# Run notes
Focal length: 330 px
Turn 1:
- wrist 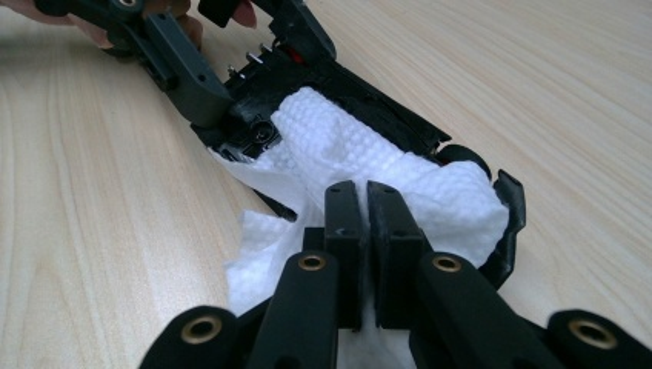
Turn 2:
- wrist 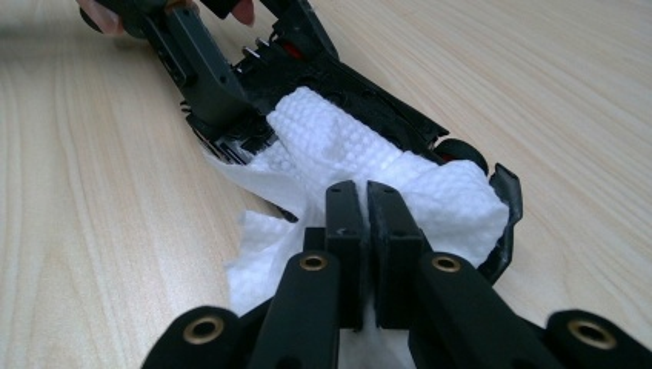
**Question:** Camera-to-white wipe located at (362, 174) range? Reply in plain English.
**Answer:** The white wipe located at (362, 174) sits 103 mm from the camera.

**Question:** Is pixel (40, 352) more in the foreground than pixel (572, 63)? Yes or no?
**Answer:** yes

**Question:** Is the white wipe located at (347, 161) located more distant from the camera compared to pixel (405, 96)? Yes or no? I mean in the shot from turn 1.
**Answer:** no

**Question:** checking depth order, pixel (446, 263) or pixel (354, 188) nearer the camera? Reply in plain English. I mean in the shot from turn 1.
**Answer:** Of pixel (446, 263) and pixel (354, 188), nearest the camera position is pixel (446, 263).

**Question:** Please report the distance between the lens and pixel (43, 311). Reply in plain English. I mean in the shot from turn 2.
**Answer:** The estimated depth of pixel (43, 311) from the camera is 121 mm.

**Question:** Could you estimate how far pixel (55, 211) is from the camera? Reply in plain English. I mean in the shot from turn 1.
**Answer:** The z-distance from the camera to pixel (55, 211) is 153 mm.

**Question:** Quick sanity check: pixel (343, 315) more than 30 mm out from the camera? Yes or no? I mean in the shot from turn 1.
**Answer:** yes

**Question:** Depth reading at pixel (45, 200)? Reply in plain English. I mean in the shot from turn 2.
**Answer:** In camera coordinates, pixel (45, 200) has a depth of 150 mm.

